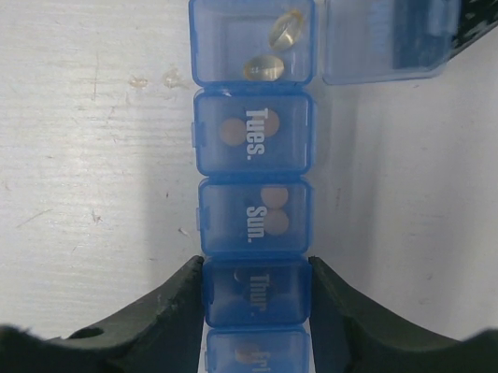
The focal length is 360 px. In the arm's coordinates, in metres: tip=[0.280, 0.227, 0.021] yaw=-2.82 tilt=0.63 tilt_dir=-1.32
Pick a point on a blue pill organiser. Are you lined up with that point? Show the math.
Blue pill organiser: at (252, 220)
Spot straight below the gripper: (257, 264)
Error right in the picture ≈ -0.003 m
Error up in the picture ≈ 0.023 m
Picture right, in the arm's axes = (cos(yaw), sin(yaw)) = (cos(-2.82), sin(-2.82)) = (-0.949, -0.316)
Picture up, in the arm's axes = (-sin(yaw), cos(yaw)) = (0.316, -0.949)
Move = error right · picture right + error up · picture up = -0.003 · (-0.949, -0.316) + 0.023 · (0.316, -0.949) = (0.010, -0.021) m
Goal = tip + move = (0.280, 0.227) + (0.010, -0.021) = (0.290, 0.206) m
Length of the move = √(0.010² + (-0.021)²) = 0.023 m
Lined up (within 0.02 m)? 0.023 ≥ 0.02, so no
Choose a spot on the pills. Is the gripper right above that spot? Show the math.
Pills: at (266, 65)
Spot straight below the gripper: (257, 264)
Error right in the picture ≈ 0.002 m
Error up in the picture ≈ 0.073 m
Picture right, in the arm's axes = (cos(yaw), sin(yaw)) = (cos(-2.82), sin(-2.82)) = (-0.949, -0.316)
Picture up, in the arm's axes = (-sin(yaw), cos(yaw)) = (0.316, -0.949)
Move = error right · picture right + error up · picture up = 0.002 · (-0.949, -0.316) + 0.073 · (0.316, -0.949) = (0.021, -0.070) m
Goal = tip + move = (0.280, 0.227) + (0.021, -0.070) = (0.301, 0.157) m
Length of the move = √(0.021² + (-0.070)²) = 0.073 m
Lined up (within 0.02 m)? 0.073 ≥ 0.02, so no
